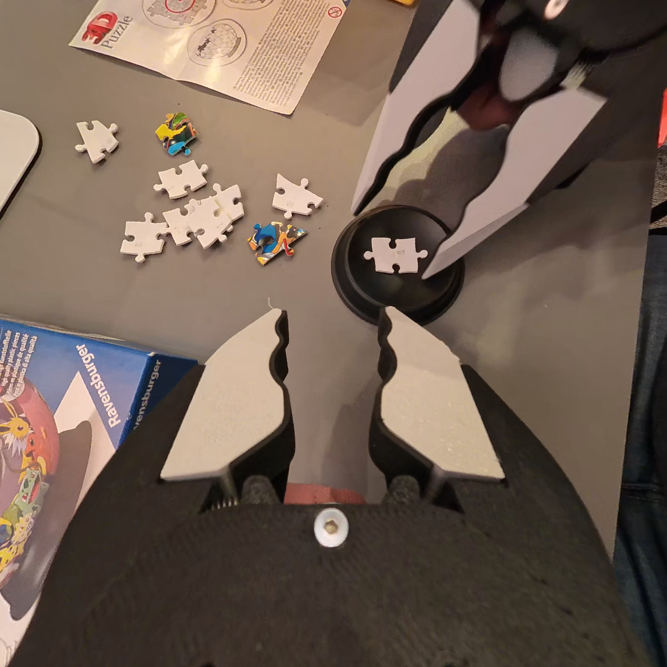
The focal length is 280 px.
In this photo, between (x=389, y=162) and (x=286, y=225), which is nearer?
(x=389, y=162)

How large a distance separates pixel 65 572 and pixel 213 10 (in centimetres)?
38.3

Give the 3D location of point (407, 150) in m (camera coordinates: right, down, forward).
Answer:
(0.041, -0.102, 0.155)

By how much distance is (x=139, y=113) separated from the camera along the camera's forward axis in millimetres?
226

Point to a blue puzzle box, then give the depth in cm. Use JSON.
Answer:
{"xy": [72, 415], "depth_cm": 13.5}

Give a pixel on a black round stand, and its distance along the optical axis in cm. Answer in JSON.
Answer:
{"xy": [393, 288], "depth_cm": 18.6}

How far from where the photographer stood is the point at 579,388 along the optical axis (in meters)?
0.18

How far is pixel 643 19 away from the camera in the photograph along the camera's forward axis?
0.10 meters

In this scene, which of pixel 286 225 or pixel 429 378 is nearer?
pixel 429 378

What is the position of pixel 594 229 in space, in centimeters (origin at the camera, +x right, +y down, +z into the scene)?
(18.4, -7.3, 19.7)

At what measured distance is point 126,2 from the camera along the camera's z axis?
24.8 cm

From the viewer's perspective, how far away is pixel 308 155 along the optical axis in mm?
215

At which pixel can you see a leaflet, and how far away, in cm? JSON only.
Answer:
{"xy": [216, 47], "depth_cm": 23.4}

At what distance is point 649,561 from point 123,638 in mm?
302

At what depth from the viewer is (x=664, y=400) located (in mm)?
203

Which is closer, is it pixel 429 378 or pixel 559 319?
pixel 429 378

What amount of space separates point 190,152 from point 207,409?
0.23 meters

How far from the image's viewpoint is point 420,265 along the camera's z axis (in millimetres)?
192

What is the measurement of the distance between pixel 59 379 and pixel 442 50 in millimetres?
239

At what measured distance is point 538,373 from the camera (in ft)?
0.59
